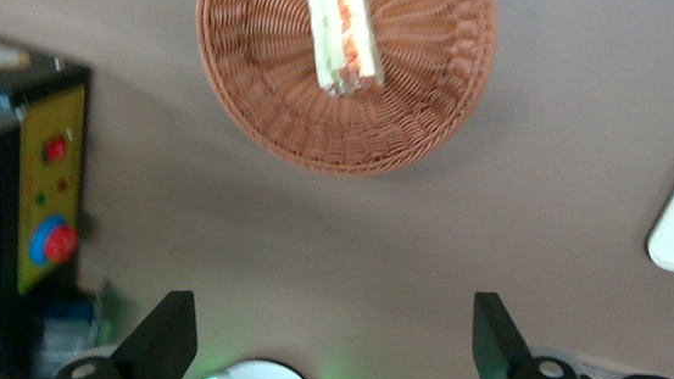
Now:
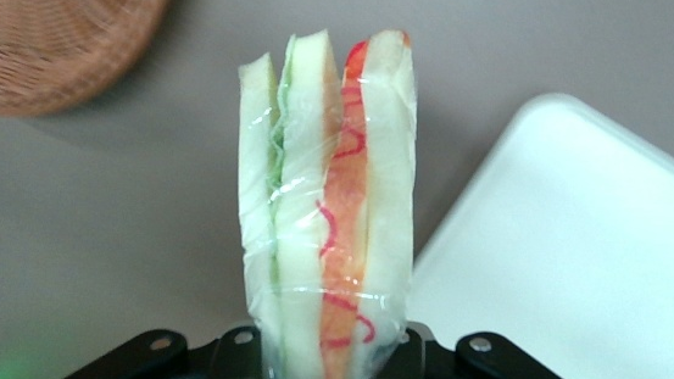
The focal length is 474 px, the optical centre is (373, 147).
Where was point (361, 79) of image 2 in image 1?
out of view
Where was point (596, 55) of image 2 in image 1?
out of view
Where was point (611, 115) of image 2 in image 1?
out of view
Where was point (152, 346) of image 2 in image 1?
on the gripper
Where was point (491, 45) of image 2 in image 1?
out of view
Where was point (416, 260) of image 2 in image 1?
[665, 204]
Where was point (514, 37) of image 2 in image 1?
out of view
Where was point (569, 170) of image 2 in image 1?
out of view
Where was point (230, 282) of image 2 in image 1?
[522, 253]
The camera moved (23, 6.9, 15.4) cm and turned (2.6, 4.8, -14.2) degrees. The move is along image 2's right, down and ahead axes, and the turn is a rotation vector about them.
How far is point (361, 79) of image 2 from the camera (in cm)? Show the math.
Same point in image 1: out of view, so can't triangulate
Depth ≈ 12.3 cm
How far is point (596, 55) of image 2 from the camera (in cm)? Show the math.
Same point in image 1: out of view, so can't triangulate
Depth ≈ 36.1 cm
